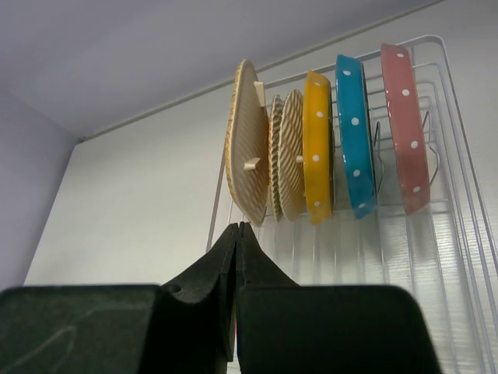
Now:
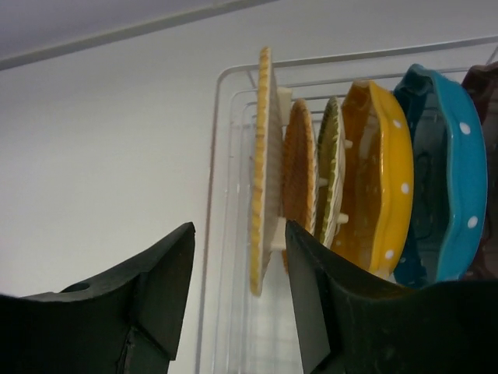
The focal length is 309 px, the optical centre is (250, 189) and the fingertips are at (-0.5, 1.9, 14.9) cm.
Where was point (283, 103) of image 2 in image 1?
[261, 89]
